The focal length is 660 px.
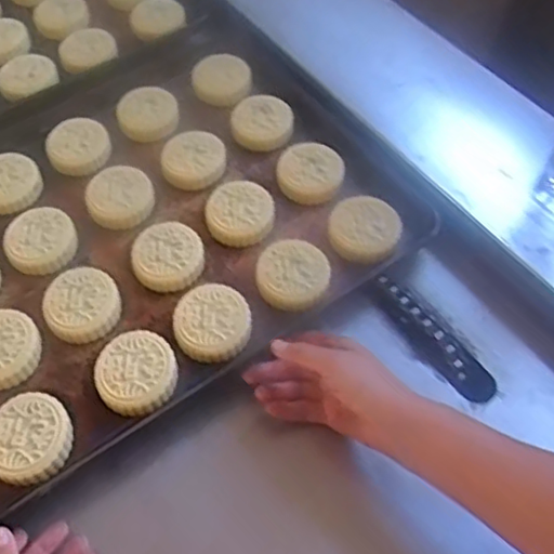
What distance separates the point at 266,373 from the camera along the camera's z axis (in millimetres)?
607

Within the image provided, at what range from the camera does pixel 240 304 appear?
24.73 inches

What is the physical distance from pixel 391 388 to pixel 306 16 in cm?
58.4

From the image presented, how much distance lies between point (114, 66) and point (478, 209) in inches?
18.93

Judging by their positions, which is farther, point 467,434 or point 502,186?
point 502,186

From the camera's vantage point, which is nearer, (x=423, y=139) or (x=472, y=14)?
(x=423, y=139)

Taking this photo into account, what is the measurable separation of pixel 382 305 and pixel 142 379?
0.25m

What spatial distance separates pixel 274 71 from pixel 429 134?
209 millimetres

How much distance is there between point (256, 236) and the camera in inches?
27.01

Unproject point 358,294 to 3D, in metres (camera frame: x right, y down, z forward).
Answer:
(0.083, 0.017, 0.685)

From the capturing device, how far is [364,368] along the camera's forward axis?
1.776 feet

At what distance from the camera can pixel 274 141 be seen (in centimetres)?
74.5

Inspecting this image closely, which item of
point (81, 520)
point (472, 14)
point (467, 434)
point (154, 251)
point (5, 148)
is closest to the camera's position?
point (467, 434)

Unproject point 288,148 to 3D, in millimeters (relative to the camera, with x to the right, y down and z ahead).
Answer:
(13, -145, 731)

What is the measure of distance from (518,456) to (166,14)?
66.8cm

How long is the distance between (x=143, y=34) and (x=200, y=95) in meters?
0.14

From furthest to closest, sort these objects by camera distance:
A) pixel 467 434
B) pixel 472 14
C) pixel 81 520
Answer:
1. pixel 472 14
2. pixel 81 520
3. pixel 467 434

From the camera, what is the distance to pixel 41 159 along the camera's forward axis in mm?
739

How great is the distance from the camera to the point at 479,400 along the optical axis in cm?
62.8

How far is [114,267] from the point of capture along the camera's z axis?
2.234 feet

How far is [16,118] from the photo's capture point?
0.77m

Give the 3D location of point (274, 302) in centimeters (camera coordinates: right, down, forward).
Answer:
(-0.3, 2.4, 64.7)

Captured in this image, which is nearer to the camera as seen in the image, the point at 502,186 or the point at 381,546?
the point at 381,546
